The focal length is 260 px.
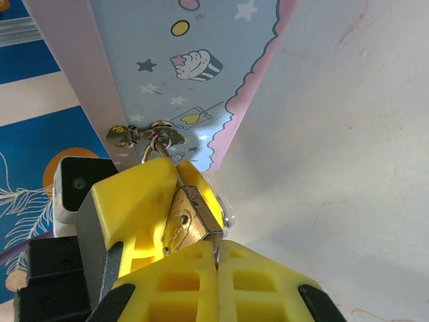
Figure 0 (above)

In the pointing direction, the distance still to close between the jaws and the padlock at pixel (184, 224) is 11mm.
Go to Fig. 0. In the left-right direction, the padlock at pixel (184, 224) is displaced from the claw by 13mm left.
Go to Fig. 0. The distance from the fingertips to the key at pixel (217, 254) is 14mm.
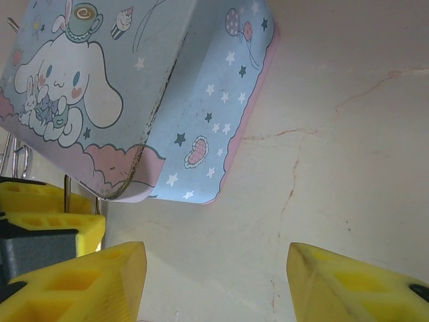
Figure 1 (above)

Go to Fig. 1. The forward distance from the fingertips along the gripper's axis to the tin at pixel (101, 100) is 52mm.
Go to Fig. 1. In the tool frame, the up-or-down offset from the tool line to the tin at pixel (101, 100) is 43mm up.
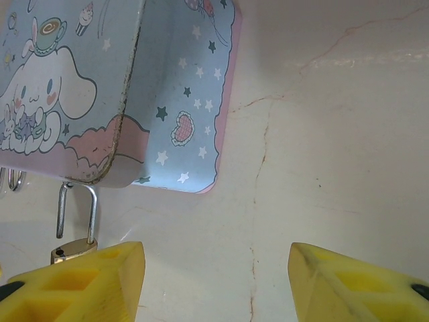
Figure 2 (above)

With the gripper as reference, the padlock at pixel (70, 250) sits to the left.
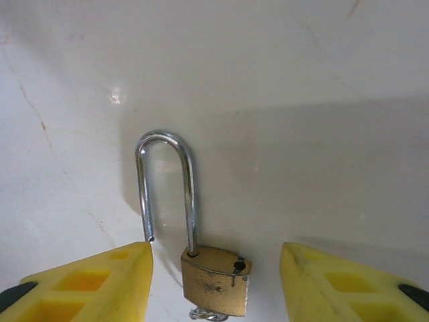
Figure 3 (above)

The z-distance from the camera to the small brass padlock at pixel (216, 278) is 100mm.
